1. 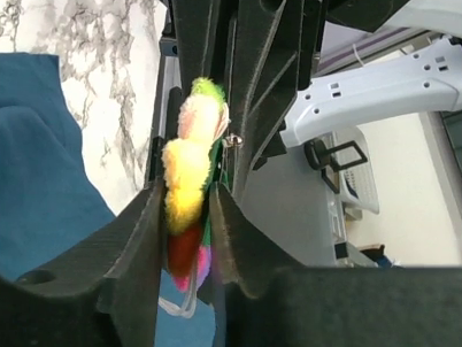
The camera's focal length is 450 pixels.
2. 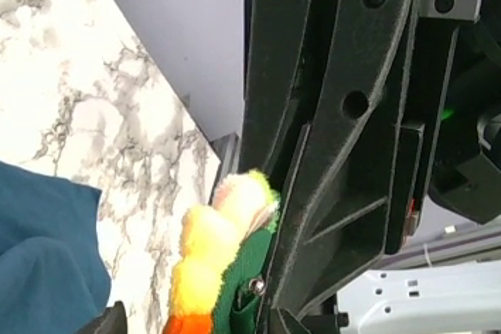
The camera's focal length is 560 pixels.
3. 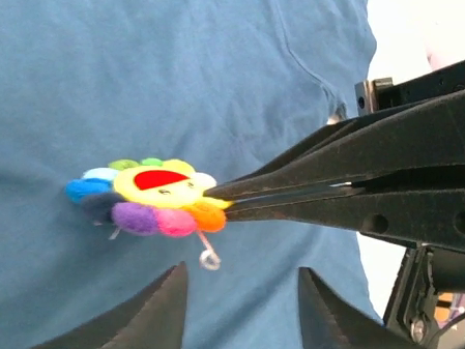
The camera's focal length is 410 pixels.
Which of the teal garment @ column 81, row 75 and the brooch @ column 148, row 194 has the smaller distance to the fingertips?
The brooch.

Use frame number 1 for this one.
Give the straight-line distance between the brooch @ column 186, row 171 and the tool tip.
23 mm.

